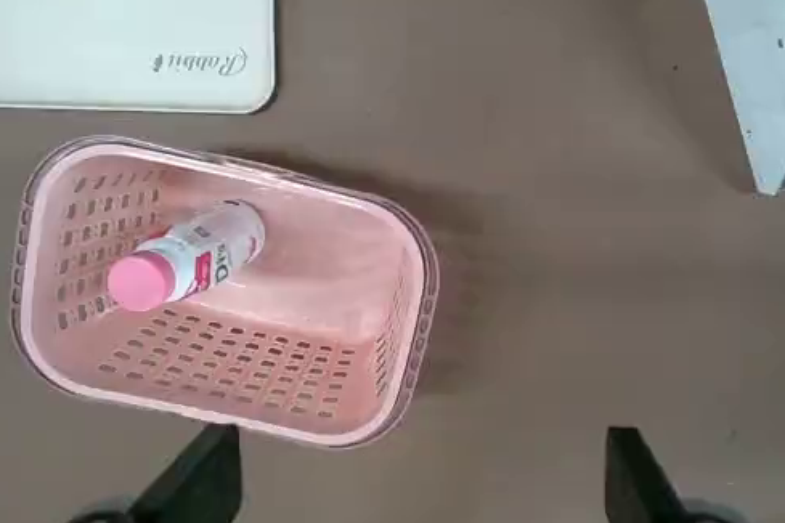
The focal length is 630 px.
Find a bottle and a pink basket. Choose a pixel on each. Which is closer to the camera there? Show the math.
Bottle: pixel (203, 249), depth ≈ 46.4 cm
Pink basket: pixel (305, 348), depth ≈ 60.2 cm
Depths: 46.4 < 60.2
Closer to the camera: bottle
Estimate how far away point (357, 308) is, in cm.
62.4
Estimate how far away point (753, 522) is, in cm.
69.2
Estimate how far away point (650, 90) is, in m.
0.605
